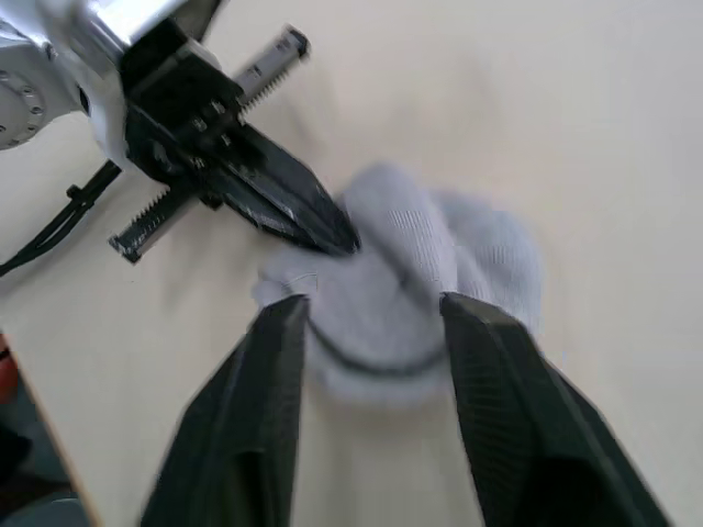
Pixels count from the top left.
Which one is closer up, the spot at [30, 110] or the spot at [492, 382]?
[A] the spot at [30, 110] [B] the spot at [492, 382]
B
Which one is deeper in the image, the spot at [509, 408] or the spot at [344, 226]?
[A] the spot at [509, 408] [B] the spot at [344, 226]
B
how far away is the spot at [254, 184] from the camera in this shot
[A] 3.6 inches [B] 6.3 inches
B
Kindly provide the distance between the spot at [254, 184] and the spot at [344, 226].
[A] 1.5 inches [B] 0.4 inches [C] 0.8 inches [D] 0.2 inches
A
